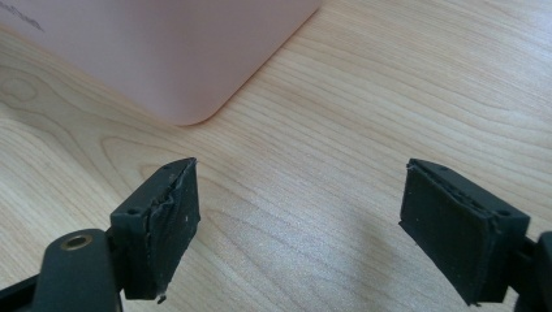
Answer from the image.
Where along the depth axis is the point at 542,226, counting from the camera in centimetres?
Answer:
12.0
Say how far the point at 212,195 is from the point at 94,76. [centimetres]
Answer:
9.9
Work out whether the point at 173,291 or the point at 85,60 is the more distant one.
Answer:
point at 85,60
Figure out whether the point at 94,76 or the point at 212,195 is nearer the camera.
Answer:
point at 212,195
For this image, determine the depth of the point at 441,148. [centimetres]
Answer:
13.9
Could you estimate how far the point at 512,90 is from the camera in centimetres?
Answer:
15.7
what's the real distance the point at 512,90 to the point at 441,148
[centimetres]
Answer:
6.3
